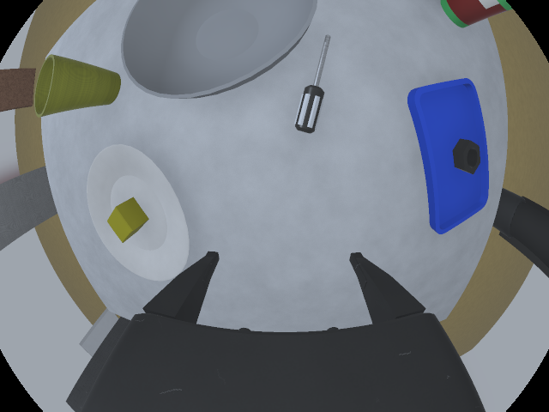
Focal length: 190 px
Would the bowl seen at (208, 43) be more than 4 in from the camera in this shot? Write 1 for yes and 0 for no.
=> 1
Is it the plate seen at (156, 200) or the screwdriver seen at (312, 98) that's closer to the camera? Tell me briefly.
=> That would be the screwdriver.
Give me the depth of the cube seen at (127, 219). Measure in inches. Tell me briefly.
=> Around 7.5 in.
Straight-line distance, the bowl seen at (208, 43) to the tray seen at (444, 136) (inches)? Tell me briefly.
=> The distance is about 11.3 in.
